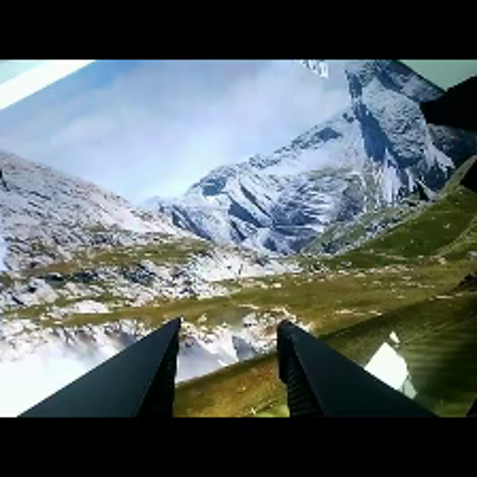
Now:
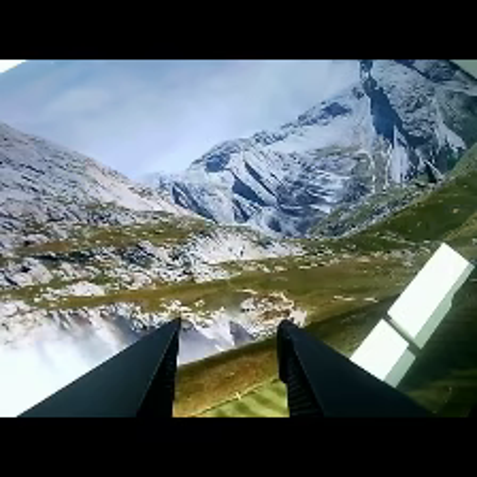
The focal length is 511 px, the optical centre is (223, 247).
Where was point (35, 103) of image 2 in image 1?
[41, 133]
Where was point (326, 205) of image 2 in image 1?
[320, 224]
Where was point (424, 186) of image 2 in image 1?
[416, 204]
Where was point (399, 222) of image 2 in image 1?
[393, 239]
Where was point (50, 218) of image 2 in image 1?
[54, 241]
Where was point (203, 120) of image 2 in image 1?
[200, 146]
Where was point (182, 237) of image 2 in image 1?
[182, 256]
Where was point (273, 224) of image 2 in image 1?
[269, 244]
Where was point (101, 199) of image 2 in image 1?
[103, 222]
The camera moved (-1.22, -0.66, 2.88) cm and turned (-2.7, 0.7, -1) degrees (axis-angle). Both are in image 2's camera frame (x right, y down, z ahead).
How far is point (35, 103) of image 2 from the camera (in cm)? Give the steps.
Same point in image 1: (41, 133)
Lens distortion: small
With the camera's turn undone = (41, 133) rotated by (2.7, -0.7, 1) degrees = (34, 104)
Shift in x = 34 − 35 = -1 px, too small to triangulate
Estimated depth ≈ 70.6 cm
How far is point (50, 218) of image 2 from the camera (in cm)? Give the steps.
Same point in image 1: (54, 241)
Lens distortion: small
With the camera's turn undone = (54, 241) rotated by (2.7, -0.7, 1) degrees = (47, 214)
Shift in y = 214 − 218 = -4 px, too small to triangulate
Estimated depth ≈ 61.7 cm
